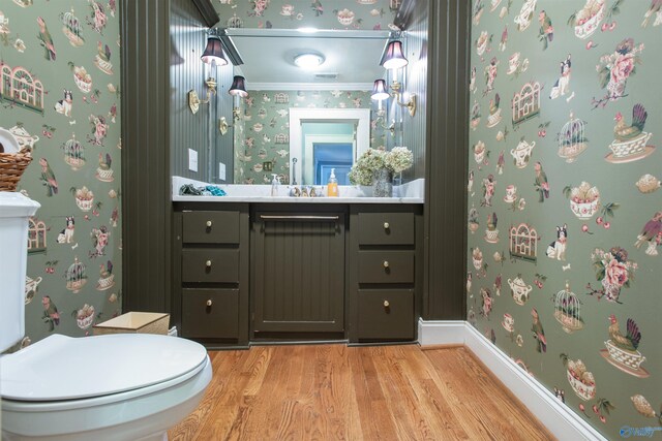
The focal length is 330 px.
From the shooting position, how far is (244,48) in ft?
7.42

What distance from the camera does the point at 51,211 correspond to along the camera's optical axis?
128 cm

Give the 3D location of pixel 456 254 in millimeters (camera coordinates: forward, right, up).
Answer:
(1815, 699, -190)

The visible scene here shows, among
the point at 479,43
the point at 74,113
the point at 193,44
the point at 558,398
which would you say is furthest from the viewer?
the point at 193,44

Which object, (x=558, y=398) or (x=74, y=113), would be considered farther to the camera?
(x=74, y=113)

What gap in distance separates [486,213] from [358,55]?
4.73 ft

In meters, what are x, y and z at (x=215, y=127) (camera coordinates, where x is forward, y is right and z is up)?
(2.31, -0.82, 0.66)

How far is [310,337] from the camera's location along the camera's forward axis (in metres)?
1.88

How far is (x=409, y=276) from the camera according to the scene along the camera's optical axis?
1.83m

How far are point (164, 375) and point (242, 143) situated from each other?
1.84m

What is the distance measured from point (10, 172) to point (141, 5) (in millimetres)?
1363

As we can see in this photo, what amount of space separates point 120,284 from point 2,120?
94 cm

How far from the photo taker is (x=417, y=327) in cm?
186

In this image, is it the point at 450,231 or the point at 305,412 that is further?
the point at 450,231

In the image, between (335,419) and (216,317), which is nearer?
(335,419)

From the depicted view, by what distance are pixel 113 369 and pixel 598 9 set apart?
1560 mm

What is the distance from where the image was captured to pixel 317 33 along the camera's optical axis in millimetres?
2219

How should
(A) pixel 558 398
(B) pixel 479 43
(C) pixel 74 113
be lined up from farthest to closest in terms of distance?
1. (B) pixel 479 43
2. (C) pixel 74 113
3. (A) pixel 558 398

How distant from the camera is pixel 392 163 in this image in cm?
203

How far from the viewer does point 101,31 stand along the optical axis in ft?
5.08

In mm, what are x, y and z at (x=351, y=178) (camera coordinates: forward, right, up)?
(2209, 136, 287)

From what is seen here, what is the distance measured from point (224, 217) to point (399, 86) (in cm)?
146

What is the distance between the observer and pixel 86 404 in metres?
0.64
